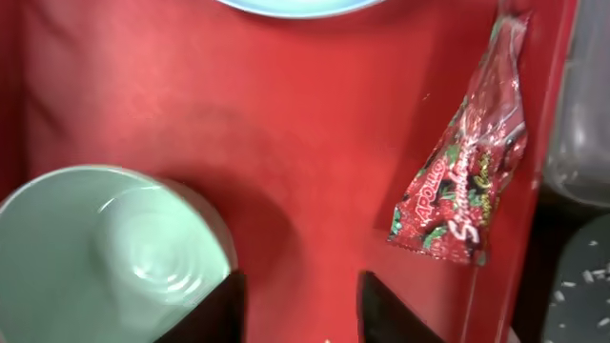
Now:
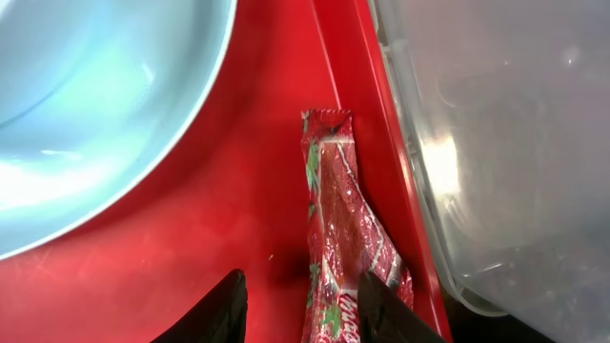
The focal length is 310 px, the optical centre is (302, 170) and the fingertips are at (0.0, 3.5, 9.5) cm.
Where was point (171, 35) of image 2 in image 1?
out of view
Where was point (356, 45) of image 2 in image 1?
out of view
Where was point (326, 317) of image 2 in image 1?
[448, 151]
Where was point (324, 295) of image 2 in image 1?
[454, 133]
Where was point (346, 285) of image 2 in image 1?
[475, 137]
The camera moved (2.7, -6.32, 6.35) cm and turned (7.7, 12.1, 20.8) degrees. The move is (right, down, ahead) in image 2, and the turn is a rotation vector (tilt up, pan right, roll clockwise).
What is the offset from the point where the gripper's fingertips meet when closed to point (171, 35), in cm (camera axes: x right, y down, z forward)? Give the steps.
Same point in image 1: out of view, so can't triangulate
Depth ≈ 10.8 cm
Right of the camera = (x - centre x) × depth / focal length = (171 - 302) × 10.8 / 310 = -4.6 cm
Down from the camera = (y - centre y) × depth / focal length = (35 - 170) × 10.8 / 310 = -4.7 cm
From the fingertips = (right, down, depth) - fingertips = (-4.6, -4.7, 10.8) - (0.0, 3.5, 9.5) = (-4.6, -8.2, 1.3) cm
Between the fingers? no
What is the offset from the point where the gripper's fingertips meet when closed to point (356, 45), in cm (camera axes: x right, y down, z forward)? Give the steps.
Same point in image 1: out of view, so can't triangulate
Depth ≈ 11.8 cm
Right of the camera = (x - centre x) × depth / focal length = (356 - 302) × 11.8 / 310 = 2.1 cm
Down from the camera = (y - centre y) × depth / focal length = (45 - 170) × 11.8 / 310 = -4.8 cm
From the fingertips = (right, down, depth) - fingertips = (2.1, -4.8, 11.8) - (0.0, 3.5, 9.5) = (2.1, -8.3, 2.3) cm
Between the fingers? no
